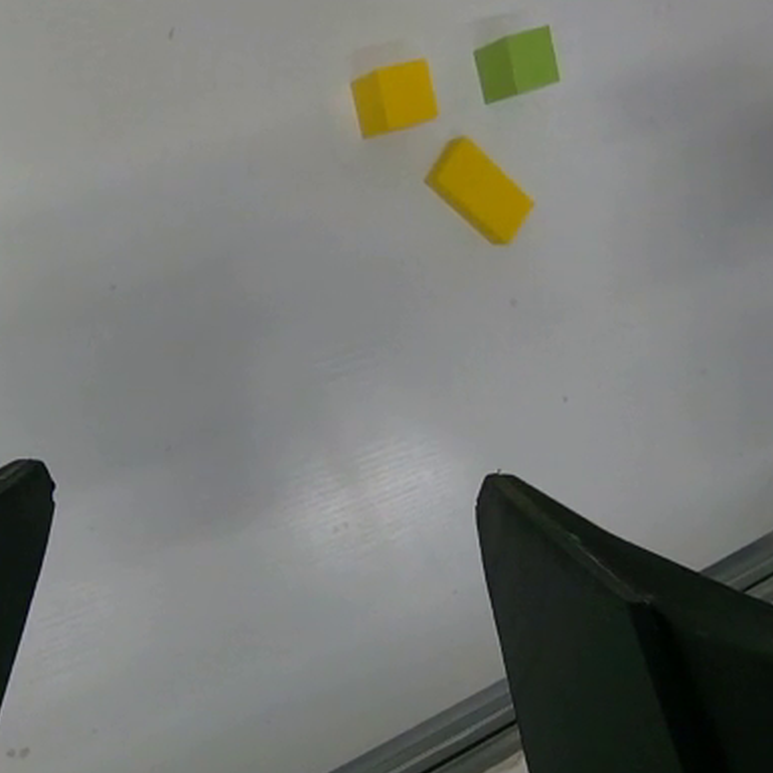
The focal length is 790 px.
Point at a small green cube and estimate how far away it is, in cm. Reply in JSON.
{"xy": [518, 65], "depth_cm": 35.1}
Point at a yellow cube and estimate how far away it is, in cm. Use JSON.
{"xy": [474, 186], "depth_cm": 36.6}
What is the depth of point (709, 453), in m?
0.462
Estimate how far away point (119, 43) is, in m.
0.310
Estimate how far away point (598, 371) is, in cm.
42.2
